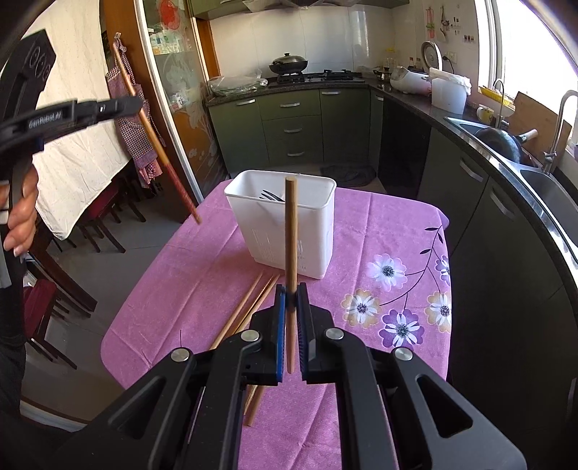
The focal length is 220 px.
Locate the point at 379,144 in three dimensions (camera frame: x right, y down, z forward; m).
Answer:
(0.698, -0.708, 1.475)

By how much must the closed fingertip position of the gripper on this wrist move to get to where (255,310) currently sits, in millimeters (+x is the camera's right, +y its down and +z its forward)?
(-51, 77, 208)

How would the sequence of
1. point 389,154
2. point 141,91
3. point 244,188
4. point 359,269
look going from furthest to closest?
point 389,154
point 141,91
point 359,269
point 244,188

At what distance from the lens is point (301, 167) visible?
1.942 meters

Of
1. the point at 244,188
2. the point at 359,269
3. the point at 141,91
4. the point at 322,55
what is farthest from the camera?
the point at 322,55

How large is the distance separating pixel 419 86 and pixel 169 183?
1.791 m

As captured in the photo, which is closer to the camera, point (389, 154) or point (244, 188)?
point (244, 188)

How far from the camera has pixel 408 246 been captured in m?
0.382

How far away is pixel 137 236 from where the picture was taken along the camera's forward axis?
66.80 inches

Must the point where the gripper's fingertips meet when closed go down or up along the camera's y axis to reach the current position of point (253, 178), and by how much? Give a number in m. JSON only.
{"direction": "up", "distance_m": 0.127}

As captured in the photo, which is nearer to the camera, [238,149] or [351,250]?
[351,250]

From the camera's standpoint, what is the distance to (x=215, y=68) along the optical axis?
1575 millimetres

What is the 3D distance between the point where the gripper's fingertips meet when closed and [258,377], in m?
0.064

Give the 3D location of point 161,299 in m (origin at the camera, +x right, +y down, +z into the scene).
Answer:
(-0.244, 0.119, 0.372)

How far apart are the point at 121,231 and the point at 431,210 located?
8.005ft

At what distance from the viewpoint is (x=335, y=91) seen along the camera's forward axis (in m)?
1.390

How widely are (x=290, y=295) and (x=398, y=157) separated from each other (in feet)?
4.536

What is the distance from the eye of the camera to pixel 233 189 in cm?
30.9

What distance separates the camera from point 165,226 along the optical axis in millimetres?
1714

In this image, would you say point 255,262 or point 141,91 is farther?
point 141,91

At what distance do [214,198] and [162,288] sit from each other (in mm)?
285

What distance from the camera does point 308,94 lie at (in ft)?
4.670

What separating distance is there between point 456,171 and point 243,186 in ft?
2.568

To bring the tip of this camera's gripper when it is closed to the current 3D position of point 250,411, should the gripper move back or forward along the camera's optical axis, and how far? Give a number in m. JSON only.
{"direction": "forward", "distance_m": 0.101}

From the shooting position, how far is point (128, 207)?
2.088m

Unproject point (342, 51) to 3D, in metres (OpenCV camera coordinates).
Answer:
(0.524, -1.777, 1.504)

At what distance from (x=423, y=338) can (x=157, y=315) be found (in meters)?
0.454
